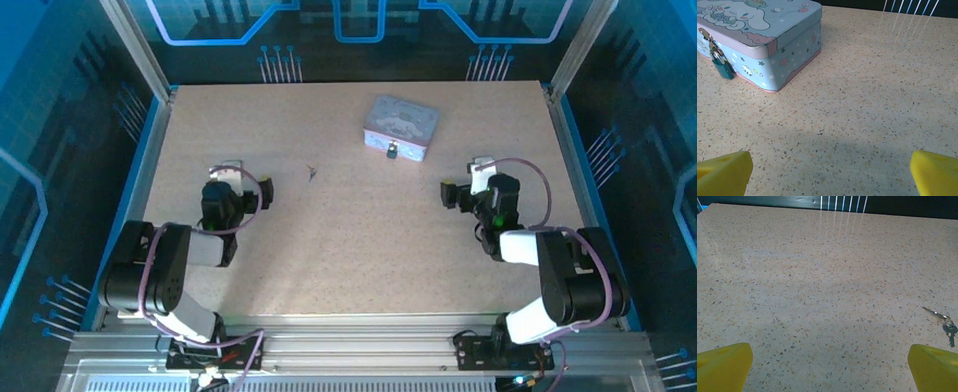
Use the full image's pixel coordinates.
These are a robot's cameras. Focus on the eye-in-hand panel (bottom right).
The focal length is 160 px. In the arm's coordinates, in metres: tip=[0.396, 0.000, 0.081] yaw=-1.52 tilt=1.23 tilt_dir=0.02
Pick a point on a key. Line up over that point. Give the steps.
Key: at (949, 330)
Going straight down, the gripper lands at: (822, 383)
Error right in the image ≈ 0.151 m
Error up in the image ≈ 0.062 m
Image right, in the arm's axes = (cos(yaw), sin(yaw)) = (cos(-1.52), sin(-1.52)) = (0.051, -0.999)
Image up, in the arm's axes = (-sin(yaw), cos(yaw)) = (0.999, 0.051)
Move = error right * image right + error up * image up = 0.151 * (0.051, -0.999) + 0.062 * (0.999, 0.051) = (0.070, -0.148) m
Target = tip + move = (0.396, 0.000) + (0.070, -0.148) = (0.466, -0.148) m
Length of the move = sqrt(0.070^2 + (-0.148)^2) = 0.164 m
Lined up to begin with (within 0.02 m)? 0.164 >= 0.02, so no
